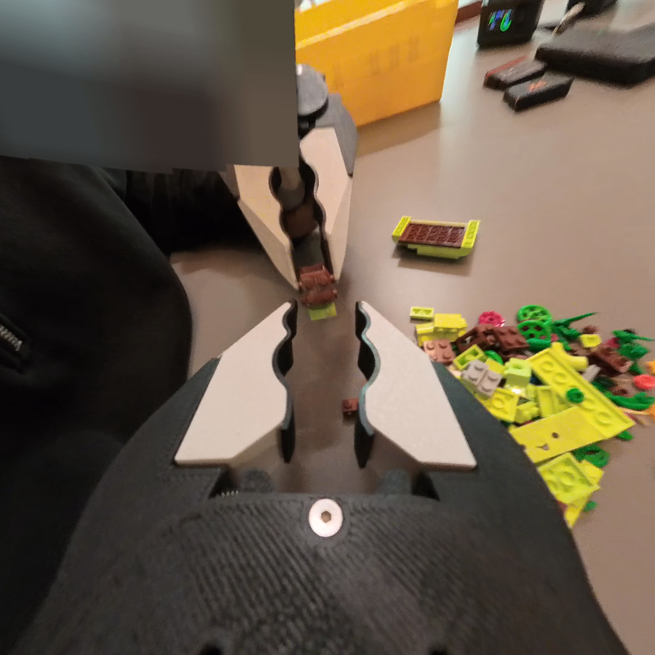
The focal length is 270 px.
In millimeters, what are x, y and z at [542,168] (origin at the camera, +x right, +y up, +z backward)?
(202, 150, -258)

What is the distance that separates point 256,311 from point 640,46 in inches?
18.99

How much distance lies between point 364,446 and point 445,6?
1.481ft

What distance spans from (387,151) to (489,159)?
0.385 feet

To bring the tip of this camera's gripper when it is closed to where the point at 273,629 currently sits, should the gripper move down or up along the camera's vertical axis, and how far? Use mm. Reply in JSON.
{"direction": "down", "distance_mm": 56}

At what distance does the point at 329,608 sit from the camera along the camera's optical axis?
0.132ft

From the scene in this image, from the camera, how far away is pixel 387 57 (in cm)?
32.7

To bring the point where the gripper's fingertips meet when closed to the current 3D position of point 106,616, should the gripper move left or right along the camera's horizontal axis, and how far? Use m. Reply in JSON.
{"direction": "left", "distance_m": 0.032}

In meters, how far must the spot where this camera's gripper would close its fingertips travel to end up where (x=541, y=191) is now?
0.235

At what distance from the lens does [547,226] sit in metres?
0.221

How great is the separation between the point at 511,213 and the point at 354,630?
289 millimetres

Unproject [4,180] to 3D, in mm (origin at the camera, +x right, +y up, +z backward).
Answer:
(-187, 85, -159)

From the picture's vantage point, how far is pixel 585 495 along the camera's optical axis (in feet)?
0.397

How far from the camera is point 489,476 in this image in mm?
60

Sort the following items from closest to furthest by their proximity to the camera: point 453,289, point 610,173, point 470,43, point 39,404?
point 39,404
point 453,289
point 610,173
point 470,43

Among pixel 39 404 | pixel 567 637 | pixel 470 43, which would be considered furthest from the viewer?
pixel 470 43

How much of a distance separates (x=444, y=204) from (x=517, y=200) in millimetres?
60

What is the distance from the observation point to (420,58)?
13.07 inches

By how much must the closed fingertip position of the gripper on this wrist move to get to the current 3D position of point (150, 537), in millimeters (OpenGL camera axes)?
(-31, -51, 105)

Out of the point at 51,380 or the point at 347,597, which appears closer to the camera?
the point at 347,597

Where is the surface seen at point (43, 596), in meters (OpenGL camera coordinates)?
(-0.120, -0.114, -0.116)

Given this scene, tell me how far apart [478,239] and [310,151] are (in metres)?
0.154

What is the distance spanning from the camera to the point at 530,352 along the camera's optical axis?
0.539ft

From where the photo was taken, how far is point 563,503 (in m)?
0.121

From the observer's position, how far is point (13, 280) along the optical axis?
15.0cm

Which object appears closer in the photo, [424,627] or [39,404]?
[424,627]
